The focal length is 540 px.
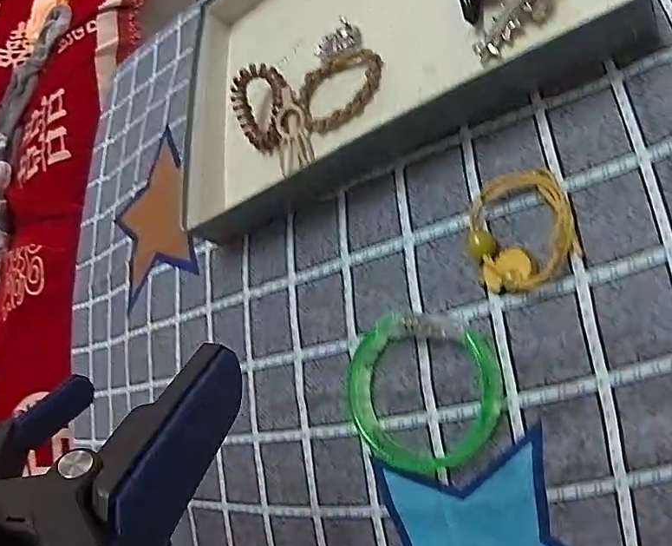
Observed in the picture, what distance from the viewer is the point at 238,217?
31.3 centimetres

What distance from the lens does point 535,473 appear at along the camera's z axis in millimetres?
198

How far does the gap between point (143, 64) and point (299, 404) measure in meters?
0.416

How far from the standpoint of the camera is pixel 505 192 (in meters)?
0.231

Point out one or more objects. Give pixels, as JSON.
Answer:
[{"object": "green bangle", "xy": [424, 406]}]

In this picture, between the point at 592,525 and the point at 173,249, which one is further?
the point at 173,249

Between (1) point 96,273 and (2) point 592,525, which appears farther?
(1) point 96,273

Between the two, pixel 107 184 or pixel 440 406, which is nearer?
pixel 440 406

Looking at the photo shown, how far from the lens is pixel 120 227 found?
1.518 ft

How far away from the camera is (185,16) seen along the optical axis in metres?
0.485

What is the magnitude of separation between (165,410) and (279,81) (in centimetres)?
28.3

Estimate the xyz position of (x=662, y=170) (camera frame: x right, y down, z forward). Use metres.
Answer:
(0.132, -0.040, 0.185)

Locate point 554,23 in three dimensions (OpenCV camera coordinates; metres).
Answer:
(0.105, -0.123, 0.227)

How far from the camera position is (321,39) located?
33.3 centimetres

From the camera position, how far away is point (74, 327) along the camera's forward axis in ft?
1.606

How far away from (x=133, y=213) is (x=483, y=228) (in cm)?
33.3

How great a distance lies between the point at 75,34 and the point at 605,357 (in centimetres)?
131.4

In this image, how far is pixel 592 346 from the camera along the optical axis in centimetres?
19.3
